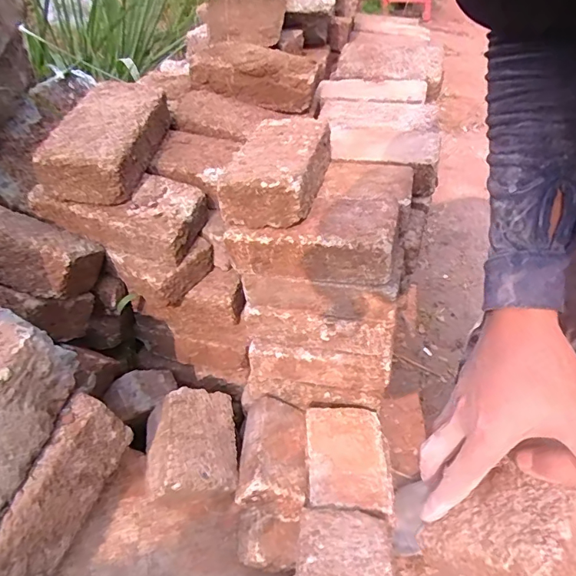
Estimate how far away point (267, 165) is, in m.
0.566
